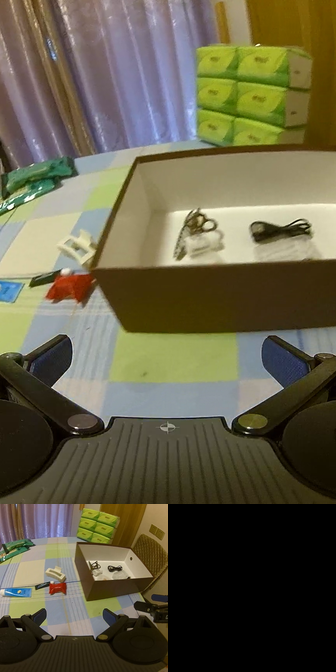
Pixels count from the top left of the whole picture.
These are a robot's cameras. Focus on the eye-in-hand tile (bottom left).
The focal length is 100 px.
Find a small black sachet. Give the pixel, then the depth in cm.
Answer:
(42, 585), 36.7 cm

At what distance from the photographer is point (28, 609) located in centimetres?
29.9

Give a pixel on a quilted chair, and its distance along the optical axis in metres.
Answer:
(153, 556), 0.666 metres

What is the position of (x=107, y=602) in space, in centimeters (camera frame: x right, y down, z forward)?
(9.5, 6.0, 38.2)

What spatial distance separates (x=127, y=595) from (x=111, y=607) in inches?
4.56

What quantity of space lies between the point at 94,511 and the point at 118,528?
33.1 cm

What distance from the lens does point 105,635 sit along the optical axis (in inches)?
2.52

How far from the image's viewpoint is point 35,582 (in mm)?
375

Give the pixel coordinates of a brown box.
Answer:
(122, 586)

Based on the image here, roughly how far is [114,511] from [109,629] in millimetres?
866

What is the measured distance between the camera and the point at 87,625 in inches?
12.24

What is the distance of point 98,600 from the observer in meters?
0.38

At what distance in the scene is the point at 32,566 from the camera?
0.42 meters

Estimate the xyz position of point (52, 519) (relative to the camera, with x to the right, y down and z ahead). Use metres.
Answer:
(-0.441, -1.029, 1.121)

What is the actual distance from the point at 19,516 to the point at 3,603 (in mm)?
1310

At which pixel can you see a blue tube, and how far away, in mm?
(17, 592), 315 mm

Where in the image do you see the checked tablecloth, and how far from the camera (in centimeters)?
(31, 571), 40.6 centimeters

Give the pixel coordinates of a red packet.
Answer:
(58, 588)

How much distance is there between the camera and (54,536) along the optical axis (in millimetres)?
1366

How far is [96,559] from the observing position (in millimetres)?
523

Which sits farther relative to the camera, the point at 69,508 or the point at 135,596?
the point at 69,508

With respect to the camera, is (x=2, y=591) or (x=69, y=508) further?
(x=69, y=508)

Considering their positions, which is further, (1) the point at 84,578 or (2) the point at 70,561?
(2) the point at 70,561
